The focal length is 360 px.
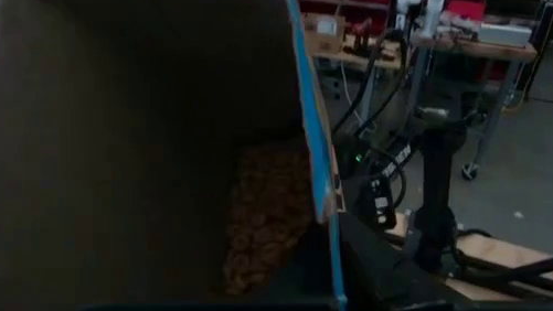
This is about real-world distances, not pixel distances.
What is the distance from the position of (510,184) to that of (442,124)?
2650mm

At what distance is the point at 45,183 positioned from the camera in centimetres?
15.9

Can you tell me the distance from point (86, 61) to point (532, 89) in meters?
5.498

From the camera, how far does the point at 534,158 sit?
3.030m

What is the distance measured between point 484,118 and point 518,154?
0.449m

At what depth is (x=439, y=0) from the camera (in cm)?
234.6

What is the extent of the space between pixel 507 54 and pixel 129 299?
8.697ft

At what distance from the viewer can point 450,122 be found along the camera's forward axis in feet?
1.866

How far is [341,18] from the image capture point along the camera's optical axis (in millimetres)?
2836

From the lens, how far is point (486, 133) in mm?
2613

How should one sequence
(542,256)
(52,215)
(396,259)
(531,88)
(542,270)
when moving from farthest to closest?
(531,88) → (542,256) → (542,270) → (52,215) → (396,259)

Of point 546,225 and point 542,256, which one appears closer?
point 542,256

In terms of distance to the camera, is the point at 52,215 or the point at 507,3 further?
the point at 507,3

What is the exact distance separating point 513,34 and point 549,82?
327.6cm

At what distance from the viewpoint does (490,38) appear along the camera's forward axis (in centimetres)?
228.8

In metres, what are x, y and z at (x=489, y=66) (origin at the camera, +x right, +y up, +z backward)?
(1.832, 0.766, -2.942)

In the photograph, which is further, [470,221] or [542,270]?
[470,221]

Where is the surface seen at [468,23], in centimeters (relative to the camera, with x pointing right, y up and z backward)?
(142.0, 97.6, -255.1)

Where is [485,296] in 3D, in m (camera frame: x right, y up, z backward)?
(0.467, -0.315, -0.746)

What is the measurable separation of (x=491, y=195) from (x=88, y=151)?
9.593 ft

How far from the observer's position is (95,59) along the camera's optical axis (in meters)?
0.188

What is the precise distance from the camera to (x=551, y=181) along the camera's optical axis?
2719mm

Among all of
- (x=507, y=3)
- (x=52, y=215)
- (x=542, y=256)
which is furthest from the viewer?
(x=507, y=3)
